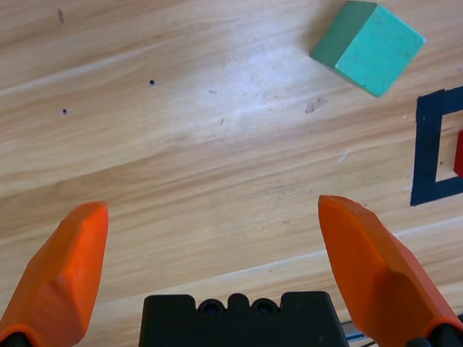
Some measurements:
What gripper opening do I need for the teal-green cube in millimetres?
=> My estimate is 55 millimeters.
